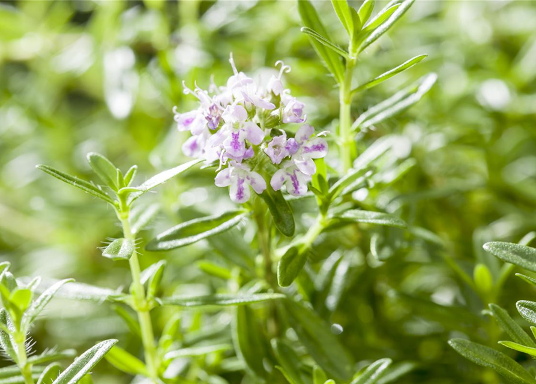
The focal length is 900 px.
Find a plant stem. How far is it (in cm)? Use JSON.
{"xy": [346, 116], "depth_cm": 12.4}
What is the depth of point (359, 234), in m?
0.144
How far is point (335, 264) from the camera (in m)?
0.139
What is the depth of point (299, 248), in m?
0.122
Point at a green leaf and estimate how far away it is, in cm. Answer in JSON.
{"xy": [219, 299], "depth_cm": 12.2}
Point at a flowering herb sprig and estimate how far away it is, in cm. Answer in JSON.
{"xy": [252, 135], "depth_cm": 11.0}
